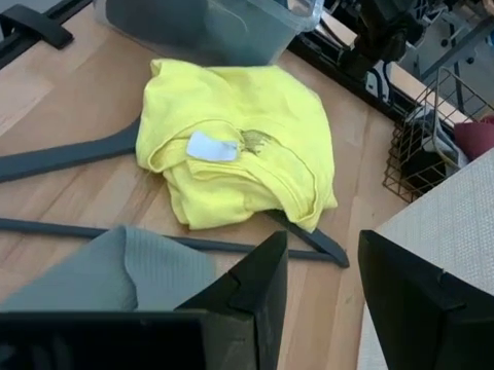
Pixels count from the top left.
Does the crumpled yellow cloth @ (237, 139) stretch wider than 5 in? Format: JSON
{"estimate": true}
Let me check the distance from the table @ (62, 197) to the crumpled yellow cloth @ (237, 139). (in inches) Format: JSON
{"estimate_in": 6.9}
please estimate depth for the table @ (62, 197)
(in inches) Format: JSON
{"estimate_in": 11.6}
